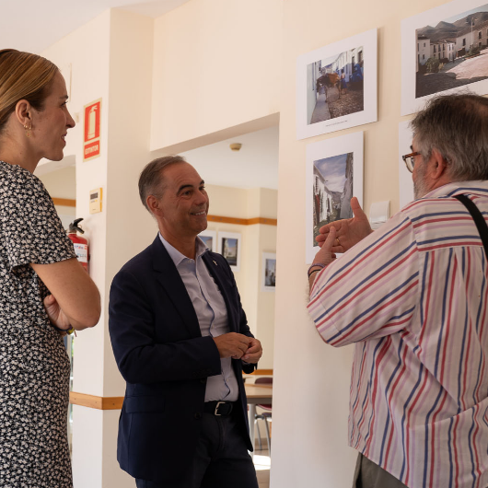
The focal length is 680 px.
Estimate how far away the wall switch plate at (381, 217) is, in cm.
227.1
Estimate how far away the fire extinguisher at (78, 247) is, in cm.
421.1
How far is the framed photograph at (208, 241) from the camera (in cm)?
900.0
